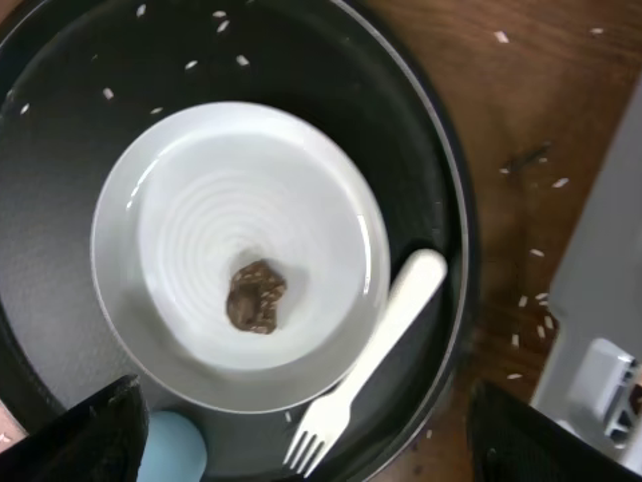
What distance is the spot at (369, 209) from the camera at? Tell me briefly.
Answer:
Around 25 centimetres.
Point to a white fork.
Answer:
(373, 340)
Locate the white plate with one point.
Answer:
(222, 213)
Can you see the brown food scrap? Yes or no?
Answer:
yes
